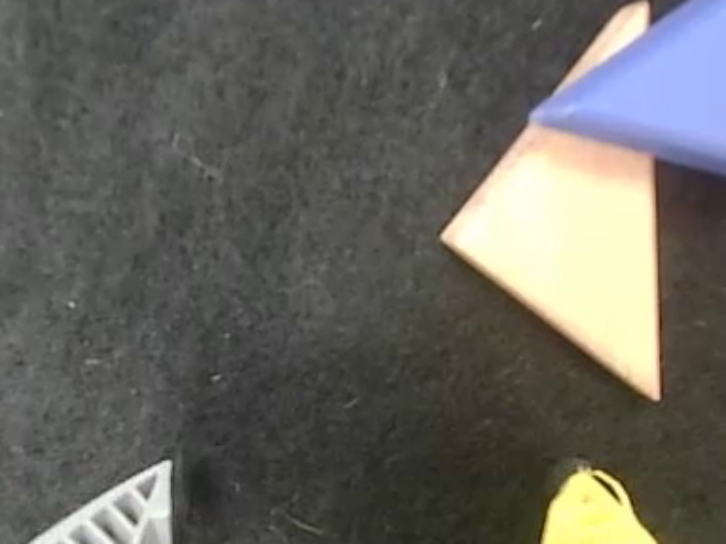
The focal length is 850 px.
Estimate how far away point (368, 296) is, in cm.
12.0
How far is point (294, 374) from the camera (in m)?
0.124
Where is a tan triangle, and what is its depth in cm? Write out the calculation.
Pixel: (556, 226)
Endpoints: (546, 321), (653, 181)
Apparent size = sqrt((653 - 546)^2 + (321 - 181)^2) = 176 px
Actual size ≈ 2.2 cm
Depth = focal length * actual size / apparent size = 850 * 2.2 / 176 = 10.6 cm
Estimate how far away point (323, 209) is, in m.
0.117
